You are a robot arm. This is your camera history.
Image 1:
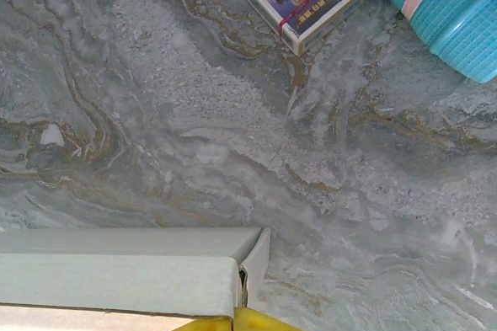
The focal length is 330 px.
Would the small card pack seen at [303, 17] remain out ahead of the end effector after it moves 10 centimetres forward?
Yes.
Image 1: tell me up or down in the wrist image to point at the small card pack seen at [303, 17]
Up.
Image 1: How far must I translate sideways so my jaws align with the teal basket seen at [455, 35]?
Right 13.0 centimetres.
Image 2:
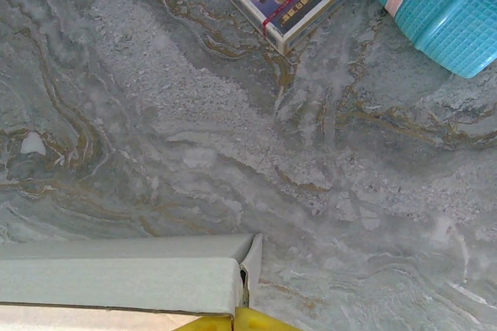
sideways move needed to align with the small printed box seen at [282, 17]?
Right 3.5 centimetres.
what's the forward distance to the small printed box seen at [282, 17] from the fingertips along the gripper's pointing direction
17.6 centimetres.
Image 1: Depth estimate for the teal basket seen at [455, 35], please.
18.8 centimetres.
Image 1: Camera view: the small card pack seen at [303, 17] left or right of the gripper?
Right.
